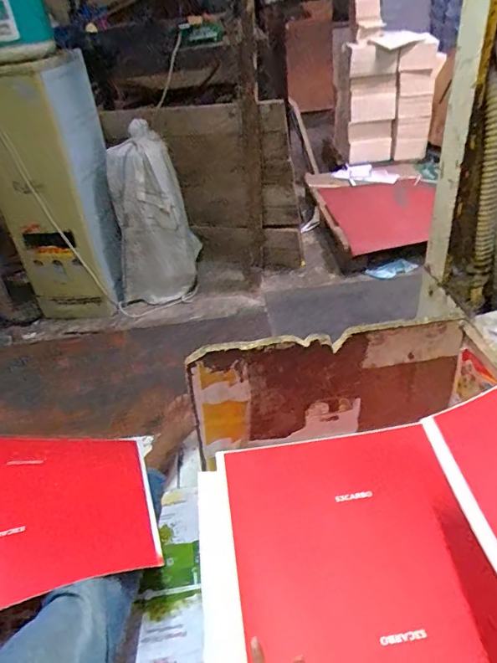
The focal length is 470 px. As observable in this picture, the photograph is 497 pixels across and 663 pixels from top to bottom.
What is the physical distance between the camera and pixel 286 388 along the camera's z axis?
0.881 meters

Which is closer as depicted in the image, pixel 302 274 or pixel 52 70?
pixel 52 70

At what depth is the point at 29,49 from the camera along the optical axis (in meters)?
1.211

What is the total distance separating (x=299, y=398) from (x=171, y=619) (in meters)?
0.431

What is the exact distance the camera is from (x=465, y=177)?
0.833 meters

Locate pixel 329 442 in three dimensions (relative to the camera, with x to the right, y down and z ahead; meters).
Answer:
(0.161, 0.221, 0.945)

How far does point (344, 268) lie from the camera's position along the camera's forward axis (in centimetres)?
191.0

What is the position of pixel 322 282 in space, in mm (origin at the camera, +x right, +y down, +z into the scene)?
(295, -195, 1889)

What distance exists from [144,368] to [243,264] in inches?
26.42

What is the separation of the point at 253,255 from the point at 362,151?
104.8cm

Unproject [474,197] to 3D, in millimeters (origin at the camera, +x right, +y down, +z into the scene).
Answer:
(406, -241, 852)

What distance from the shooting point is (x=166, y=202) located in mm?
1612

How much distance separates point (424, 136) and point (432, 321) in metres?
1.879

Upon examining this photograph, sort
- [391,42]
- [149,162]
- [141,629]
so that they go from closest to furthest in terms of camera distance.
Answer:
1. [141,629]
2. [149,162]
3. [391,42]

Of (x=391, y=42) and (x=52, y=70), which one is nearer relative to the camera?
(x=52, y=70)

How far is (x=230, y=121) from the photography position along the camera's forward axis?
153.5 centimetres

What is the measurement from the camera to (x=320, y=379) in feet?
2.883

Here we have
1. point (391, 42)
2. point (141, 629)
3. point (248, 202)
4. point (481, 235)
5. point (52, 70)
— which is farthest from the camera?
point (391, 42)

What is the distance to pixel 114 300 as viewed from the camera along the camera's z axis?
5.963ft

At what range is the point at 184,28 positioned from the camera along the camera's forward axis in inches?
63.96

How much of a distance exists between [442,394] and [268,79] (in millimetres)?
1519

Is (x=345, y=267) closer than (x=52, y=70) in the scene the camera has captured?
No

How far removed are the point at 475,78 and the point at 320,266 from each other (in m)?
1.201
